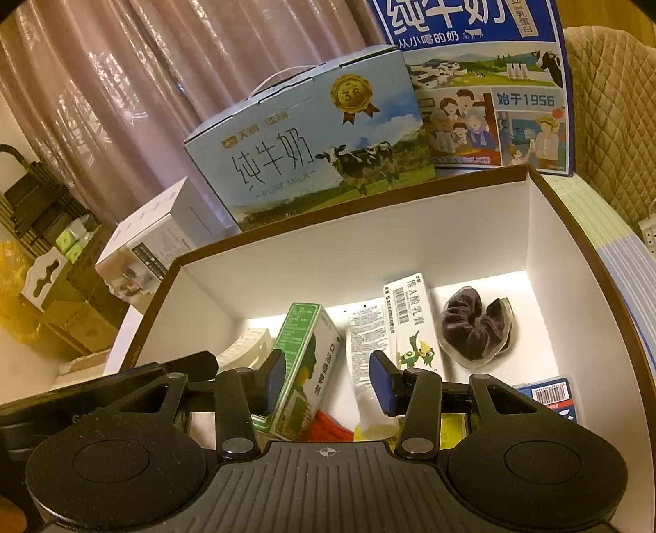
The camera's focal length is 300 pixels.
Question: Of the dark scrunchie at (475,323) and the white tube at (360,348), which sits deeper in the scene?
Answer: The white tube

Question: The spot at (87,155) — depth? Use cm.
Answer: 114.4 cm

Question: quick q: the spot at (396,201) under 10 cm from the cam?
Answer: No

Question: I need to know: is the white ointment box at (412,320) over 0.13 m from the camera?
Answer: Yes

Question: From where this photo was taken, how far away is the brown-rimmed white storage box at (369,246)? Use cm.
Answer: 25.8 cm

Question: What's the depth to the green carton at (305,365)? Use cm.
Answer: 23.6 cm

